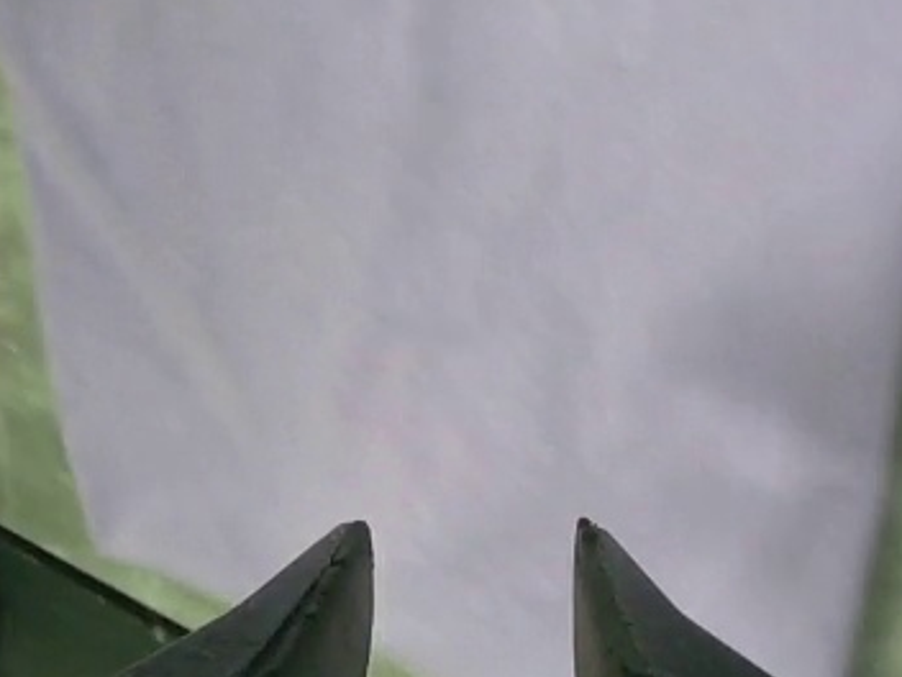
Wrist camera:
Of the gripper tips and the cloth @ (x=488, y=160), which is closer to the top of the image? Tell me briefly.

The cloth @ (x=488, y=160) is nearer the top of the image than the gripper tips.

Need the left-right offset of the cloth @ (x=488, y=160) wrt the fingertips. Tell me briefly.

In the left-right direction, the cloth @ (x=488, y=160) is displaced from the claw by 0.1 cm right.

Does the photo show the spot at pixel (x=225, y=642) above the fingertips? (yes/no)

No.

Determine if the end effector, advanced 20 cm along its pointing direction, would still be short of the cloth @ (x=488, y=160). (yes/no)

no

